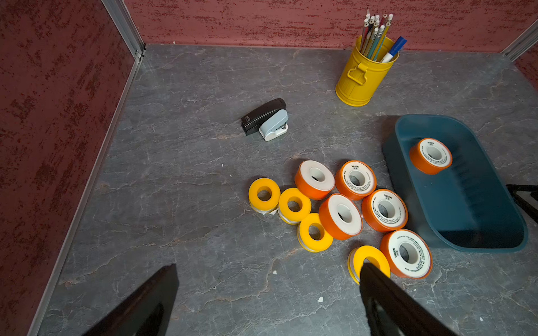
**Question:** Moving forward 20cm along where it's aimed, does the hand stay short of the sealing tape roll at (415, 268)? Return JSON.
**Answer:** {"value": false}

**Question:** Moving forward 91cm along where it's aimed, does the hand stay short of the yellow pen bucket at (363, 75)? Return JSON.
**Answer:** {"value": false}

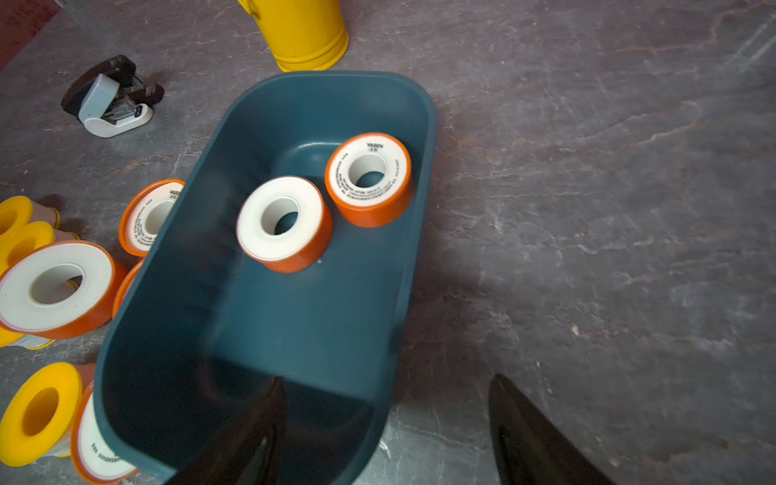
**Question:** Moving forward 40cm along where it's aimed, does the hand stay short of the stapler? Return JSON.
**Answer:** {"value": false}

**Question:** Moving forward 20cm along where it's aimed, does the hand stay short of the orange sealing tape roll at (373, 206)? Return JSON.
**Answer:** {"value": false}

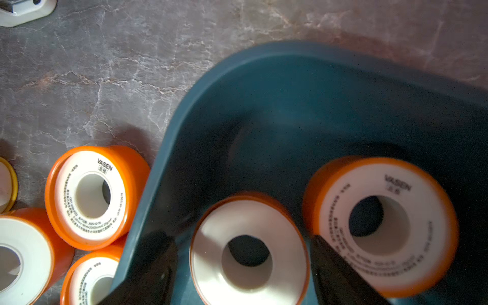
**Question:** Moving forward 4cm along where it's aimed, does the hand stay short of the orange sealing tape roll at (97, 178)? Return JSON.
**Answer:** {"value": true}

